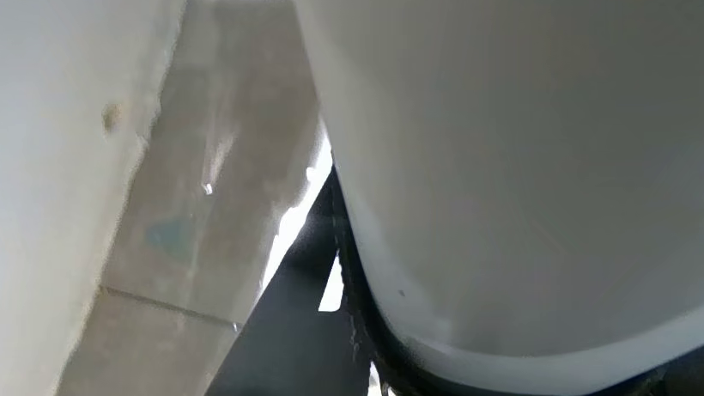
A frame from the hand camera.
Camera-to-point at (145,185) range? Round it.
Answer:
Around 36 cm
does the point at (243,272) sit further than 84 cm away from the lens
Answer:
No
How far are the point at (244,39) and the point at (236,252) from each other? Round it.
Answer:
Around 14 cm
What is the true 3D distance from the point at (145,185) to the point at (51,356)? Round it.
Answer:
Around 11 cm
